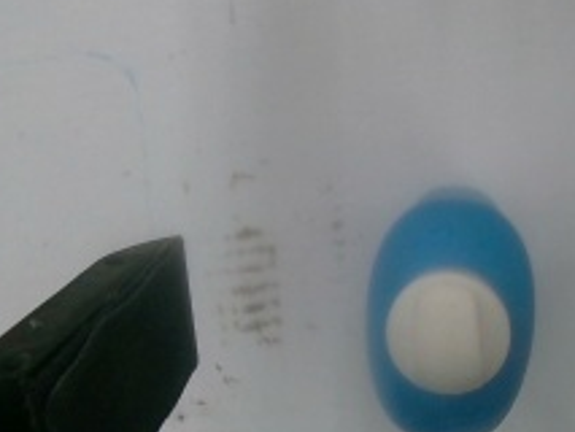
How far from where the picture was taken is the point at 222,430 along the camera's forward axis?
1.229 ft

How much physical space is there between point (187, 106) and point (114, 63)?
2.08 inches

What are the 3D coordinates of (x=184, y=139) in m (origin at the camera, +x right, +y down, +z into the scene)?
(-0.060, -0.046, 0.370)

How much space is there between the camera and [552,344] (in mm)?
315

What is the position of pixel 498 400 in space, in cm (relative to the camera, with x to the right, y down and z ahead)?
(6.3, 5.5, 16.6)

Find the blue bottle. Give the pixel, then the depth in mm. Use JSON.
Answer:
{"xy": [449, 309], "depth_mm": 143}

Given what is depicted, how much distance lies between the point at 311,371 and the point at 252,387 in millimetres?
39

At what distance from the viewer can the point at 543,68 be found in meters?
0.307

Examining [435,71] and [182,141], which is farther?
[182,141]

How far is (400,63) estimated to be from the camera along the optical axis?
330 millimetres

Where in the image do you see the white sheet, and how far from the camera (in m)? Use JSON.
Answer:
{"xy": [265, 74], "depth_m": 0.353}

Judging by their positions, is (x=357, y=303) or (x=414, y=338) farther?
(x=357, y=303)

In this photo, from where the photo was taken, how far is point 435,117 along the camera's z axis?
0.326 m

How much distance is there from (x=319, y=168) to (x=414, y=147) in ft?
0.187

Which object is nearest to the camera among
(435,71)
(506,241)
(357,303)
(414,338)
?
(414,338)

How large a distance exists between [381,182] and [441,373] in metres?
0.200

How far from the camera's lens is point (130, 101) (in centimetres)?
37.7

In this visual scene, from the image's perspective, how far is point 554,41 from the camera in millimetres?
305

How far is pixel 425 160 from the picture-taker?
329 mm
